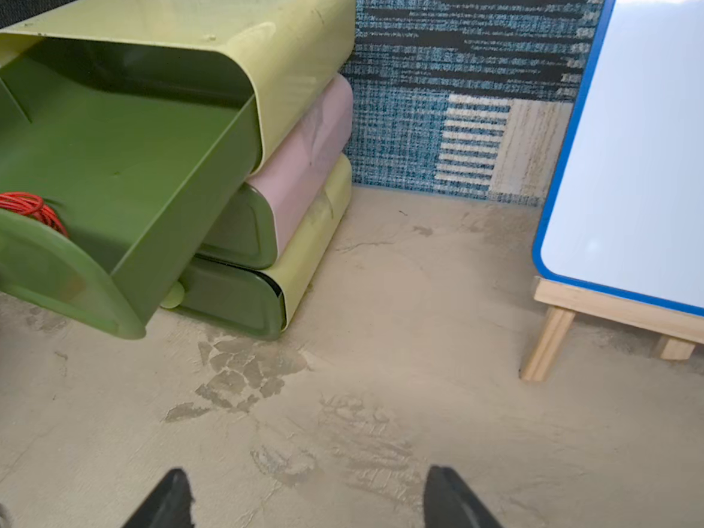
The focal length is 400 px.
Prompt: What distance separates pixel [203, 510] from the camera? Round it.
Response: 10 inches

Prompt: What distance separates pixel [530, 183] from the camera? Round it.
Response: 21 inches

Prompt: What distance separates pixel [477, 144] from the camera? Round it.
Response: 21 inches

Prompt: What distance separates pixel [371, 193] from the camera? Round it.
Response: 21 inches

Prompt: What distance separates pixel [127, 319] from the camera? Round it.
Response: 6 inches

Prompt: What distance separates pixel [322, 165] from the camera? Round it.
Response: 14 inches

